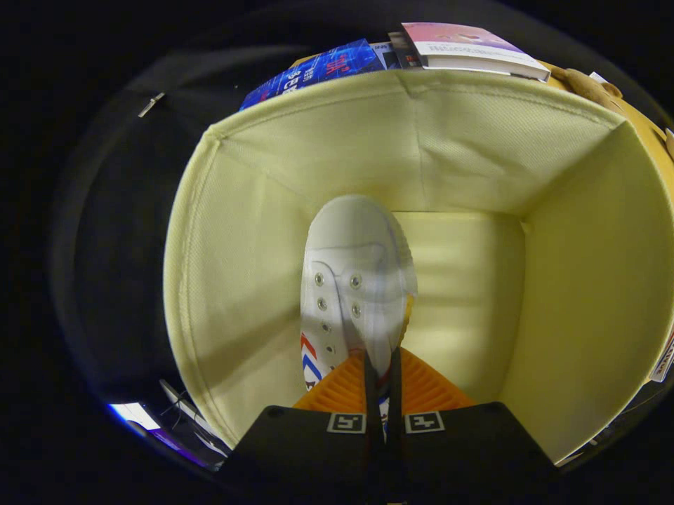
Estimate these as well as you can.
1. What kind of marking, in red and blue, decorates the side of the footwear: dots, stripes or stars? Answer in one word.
Stripes
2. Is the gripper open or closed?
The gripper looks closed, with its fingers close together at the shoe.
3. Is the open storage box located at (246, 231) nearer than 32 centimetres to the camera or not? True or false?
true
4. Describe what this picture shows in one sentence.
A gripper with orange fingers reaches over a white shoe inside a pale yellow fabric bin, with some colourful items just outside it.
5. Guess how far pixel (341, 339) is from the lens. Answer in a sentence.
The scene depth at pixel (341, 339) is 13.4 centimetres.
